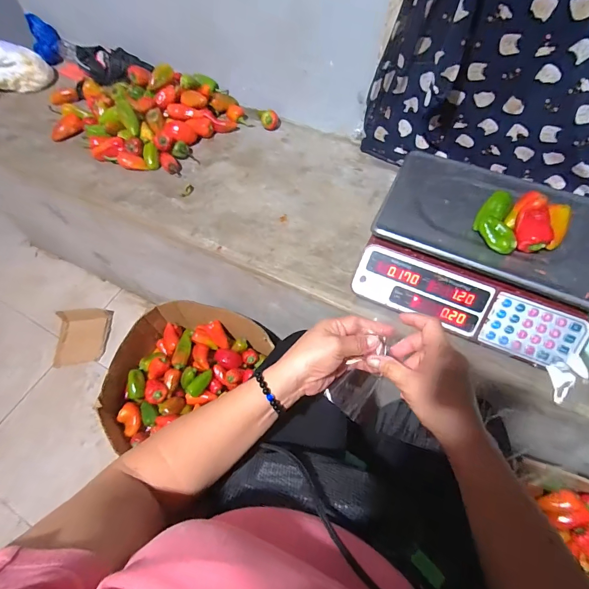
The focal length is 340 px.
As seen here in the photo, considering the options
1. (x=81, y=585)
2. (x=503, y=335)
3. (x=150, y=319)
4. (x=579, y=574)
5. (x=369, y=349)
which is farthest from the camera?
(x=150, y=319)

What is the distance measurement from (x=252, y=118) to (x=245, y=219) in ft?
1.138

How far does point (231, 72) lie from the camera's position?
87.4cm

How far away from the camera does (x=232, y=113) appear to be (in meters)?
0.874

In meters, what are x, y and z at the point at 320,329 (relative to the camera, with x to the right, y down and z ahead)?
(0.029, 0.040, 0.388)

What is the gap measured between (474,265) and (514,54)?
1.125 feet

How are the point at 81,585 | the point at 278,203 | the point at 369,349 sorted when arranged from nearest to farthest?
the point at 81,585, the point at 369,349, the point at 278,203

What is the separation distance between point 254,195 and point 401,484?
0.603 meters

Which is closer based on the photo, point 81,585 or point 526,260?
point 81,585

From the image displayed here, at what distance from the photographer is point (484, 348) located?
0.550m

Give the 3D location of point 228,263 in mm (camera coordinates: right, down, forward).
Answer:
(-135, -62, 694)

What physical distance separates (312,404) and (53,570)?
12.29 inches

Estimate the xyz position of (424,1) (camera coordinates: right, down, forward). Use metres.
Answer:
(0.195, -0.442, 0.540)

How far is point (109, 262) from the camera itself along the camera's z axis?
1.051m

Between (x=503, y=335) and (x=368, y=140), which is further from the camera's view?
(x=368, y=140)

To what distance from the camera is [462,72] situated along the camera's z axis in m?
0.614

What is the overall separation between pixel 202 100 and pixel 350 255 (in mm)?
536

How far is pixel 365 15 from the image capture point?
679 millimetres

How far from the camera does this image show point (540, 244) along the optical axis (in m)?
0.510

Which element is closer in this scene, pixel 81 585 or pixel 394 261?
pixel 81 585

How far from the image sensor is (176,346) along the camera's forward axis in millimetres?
866

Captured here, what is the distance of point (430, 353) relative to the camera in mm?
332

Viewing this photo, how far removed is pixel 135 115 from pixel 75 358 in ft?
2.412
